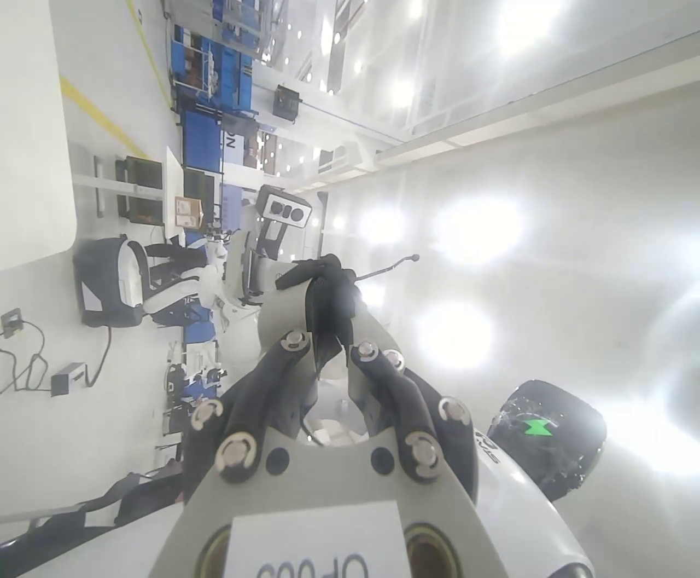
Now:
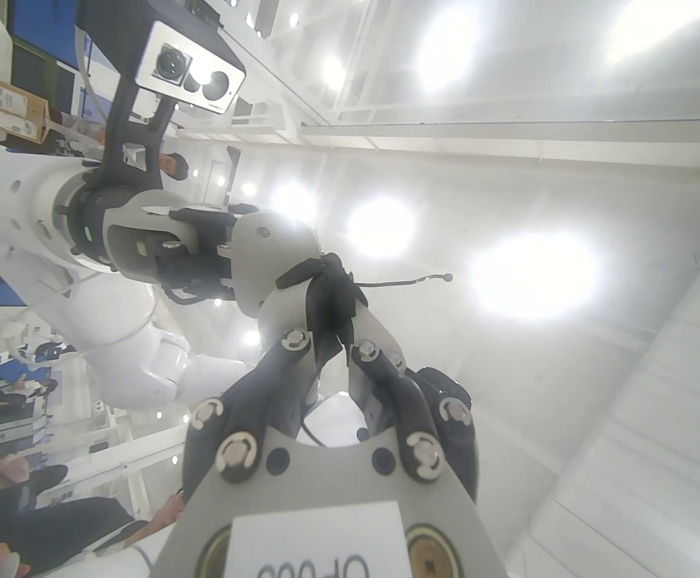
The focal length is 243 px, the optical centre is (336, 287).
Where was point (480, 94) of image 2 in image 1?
[589, 39]
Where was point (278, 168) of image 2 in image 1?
[360, 197]
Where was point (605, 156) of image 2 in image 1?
out of view
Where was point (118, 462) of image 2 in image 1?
hidden
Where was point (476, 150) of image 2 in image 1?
[599, 104]
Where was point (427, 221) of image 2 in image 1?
[542, 207]
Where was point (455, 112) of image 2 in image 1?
[555, 73]
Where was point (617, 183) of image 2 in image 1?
out of view
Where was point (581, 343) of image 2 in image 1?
out of view
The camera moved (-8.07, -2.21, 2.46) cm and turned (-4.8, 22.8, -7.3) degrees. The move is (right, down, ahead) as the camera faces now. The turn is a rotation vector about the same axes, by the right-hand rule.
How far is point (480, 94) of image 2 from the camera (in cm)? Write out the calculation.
Match in image 1: (589, 39)
Lens distortion: small
With the camera's turn undone = (589, 39) rotated by (4.8, -22.8, 7.3) degrees = (473, 95)
Shift in x = 473 − 480 = -7 px, too small to triangulate
Estimated depth ≈ 351.8 cm
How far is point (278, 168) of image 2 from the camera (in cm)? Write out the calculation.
Match in image 1: (360, 197)
Lens distortion: small
With the camera's turn undone = (360, 197) rotated by (4.8, -22.8, 7.3) degrees = (274, 167)
Shift in x = 274 − 278 = -4 px, too small to triangulate
Estimated depth ≈ 566.7 cm
